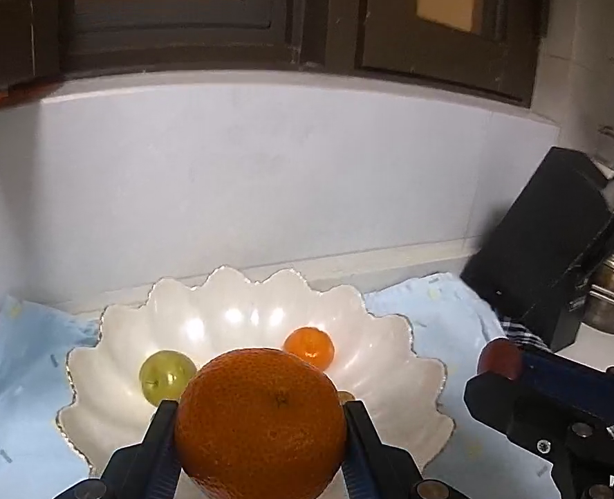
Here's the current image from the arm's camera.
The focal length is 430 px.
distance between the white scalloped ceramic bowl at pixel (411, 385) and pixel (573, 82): 0.554m.
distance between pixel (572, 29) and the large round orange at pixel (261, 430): 0.717m.
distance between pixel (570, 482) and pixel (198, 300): 0.349m.
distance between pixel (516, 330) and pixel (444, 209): 0.176m.
